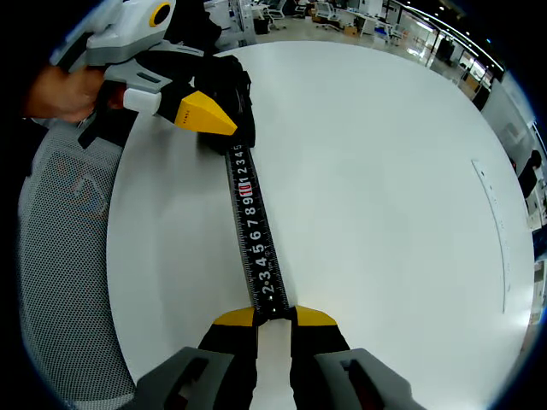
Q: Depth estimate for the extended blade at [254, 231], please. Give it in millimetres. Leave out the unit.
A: 124
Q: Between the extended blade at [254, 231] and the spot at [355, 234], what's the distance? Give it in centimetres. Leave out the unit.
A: 8.2
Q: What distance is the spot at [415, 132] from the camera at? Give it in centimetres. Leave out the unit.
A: 17.0
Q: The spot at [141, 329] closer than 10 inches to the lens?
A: yes
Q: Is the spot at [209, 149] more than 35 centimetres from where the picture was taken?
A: no
